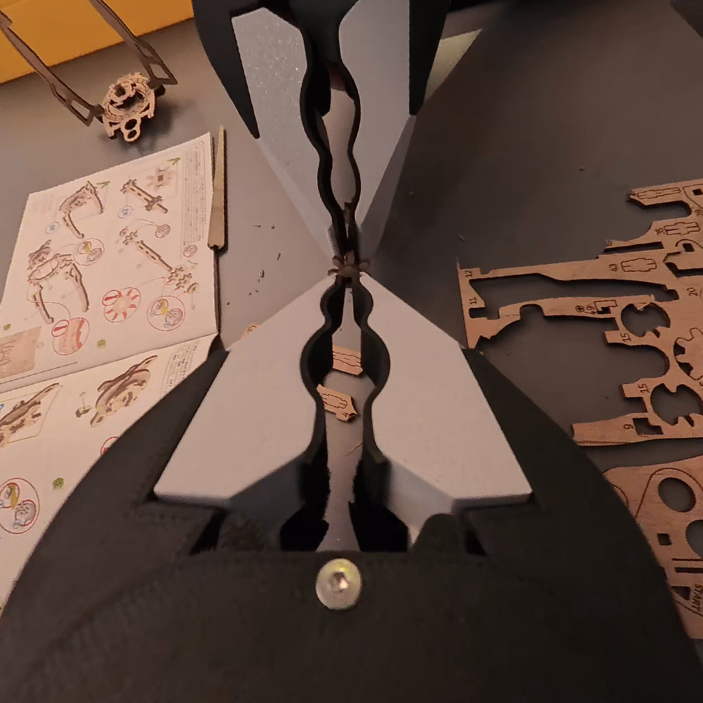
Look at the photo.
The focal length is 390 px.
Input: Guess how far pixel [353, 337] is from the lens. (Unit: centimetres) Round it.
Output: Around 18 cm
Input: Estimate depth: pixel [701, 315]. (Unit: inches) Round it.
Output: Around 6 in
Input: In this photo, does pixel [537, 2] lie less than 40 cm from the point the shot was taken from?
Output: Yes
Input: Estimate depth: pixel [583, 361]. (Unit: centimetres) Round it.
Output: Around 16 cm
